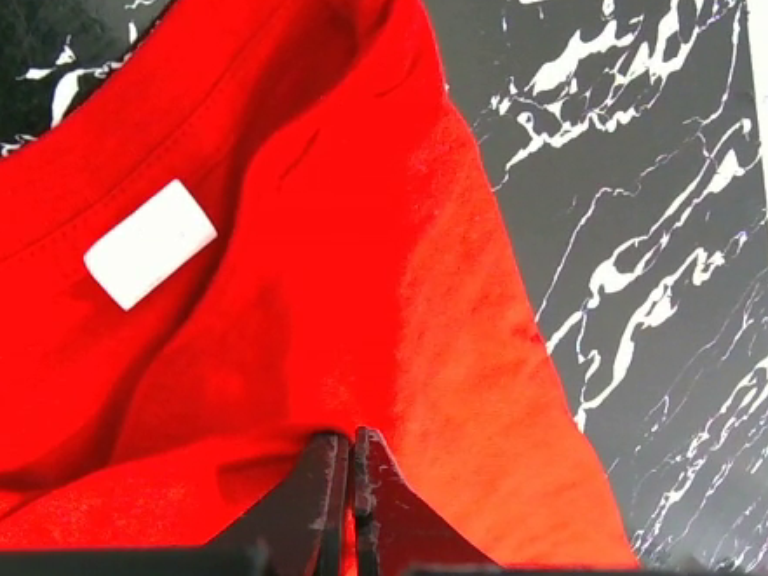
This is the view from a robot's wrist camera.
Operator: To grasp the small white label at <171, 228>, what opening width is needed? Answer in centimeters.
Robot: 1.5
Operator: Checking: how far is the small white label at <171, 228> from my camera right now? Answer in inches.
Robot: 5.6
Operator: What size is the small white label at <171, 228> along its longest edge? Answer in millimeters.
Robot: 26
